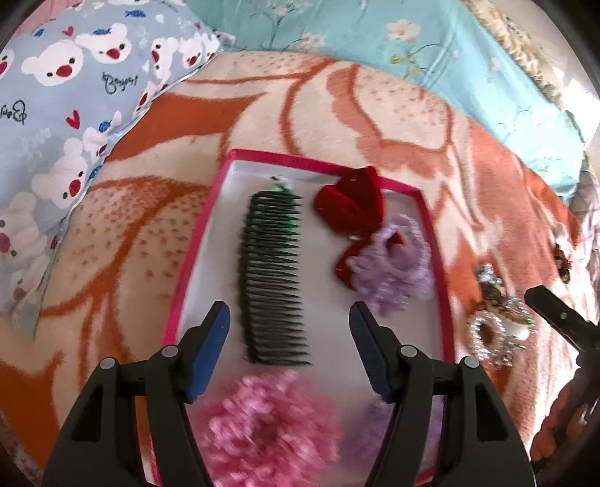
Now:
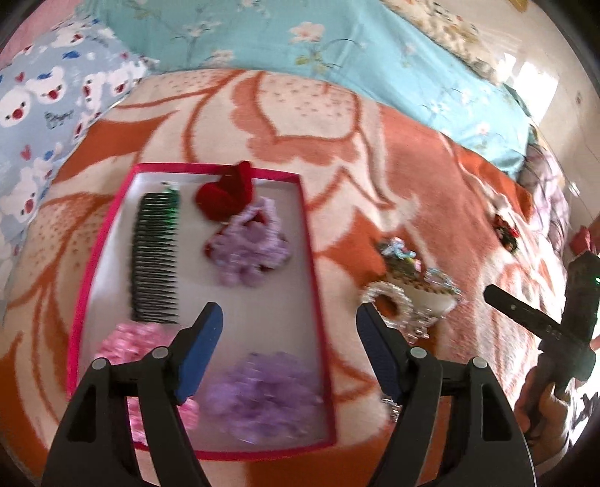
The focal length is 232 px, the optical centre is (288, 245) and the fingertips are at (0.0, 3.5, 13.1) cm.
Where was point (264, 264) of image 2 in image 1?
[410, 295]
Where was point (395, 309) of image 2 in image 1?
[490, 338]
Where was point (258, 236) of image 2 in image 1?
[405, 262]
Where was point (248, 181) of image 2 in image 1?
[378, 192]
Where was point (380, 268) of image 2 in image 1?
[479, 296]
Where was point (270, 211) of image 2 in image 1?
[417, 234]
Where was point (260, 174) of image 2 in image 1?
[383, 184]
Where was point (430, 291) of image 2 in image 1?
[511, 320]
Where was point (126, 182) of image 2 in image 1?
[221, 171]
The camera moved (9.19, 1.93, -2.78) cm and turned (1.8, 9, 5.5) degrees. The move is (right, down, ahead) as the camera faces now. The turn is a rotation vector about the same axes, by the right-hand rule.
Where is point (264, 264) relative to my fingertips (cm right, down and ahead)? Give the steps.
In image 1: (410, 295)
Lens distortion: too large to triangulate
Depth ≈ 19.6 cm
Right of the camera = (x − centre x) × depth ÷ focal length = (264 − 288) × 19.6 ÷ 232 = -2.0 cm
Down from the camera = (y − centre y) × depth ÷ focal length = (264 − 245) × 19.6 ÷ 232 = 1.6 cm
Offset = (right, down, depth) − fingertips = (-2.0, 1.6, 19.6) − (0.0, 3.5, 13.1) = (-2.0, -1.9, 6.5) cm
Between the fingers? no
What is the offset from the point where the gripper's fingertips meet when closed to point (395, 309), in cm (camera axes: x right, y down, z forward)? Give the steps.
In image 1: (490, 338)
Lens distortion: too large to triangulate
Depth ≈ 23.2 cm
Right of the camera ≈ 11.9 cm
Down from the camera ≈ 7.2 cm
Offset = (right, down, depth) − fingertips = (11.9, 7.2, 23.2) − (0.0, 3.5, 13.1) = (11.9, 3.7, 10.1) cm
Between the fingers? no
